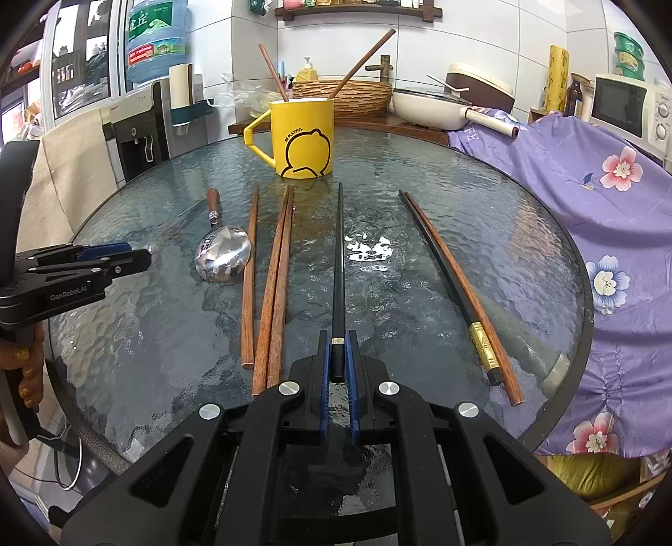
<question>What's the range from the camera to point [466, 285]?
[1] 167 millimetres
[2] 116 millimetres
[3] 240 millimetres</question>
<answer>1</answer>
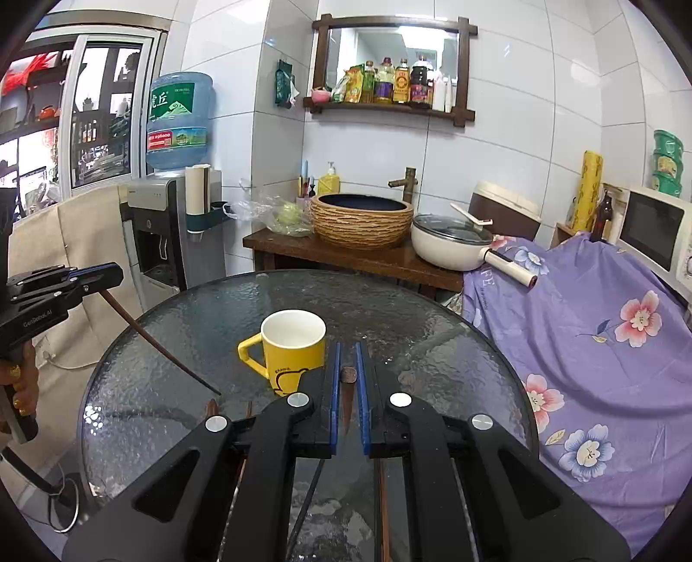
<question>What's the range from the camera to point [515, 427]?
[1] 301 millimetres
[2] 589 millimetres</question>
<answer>1</answer>
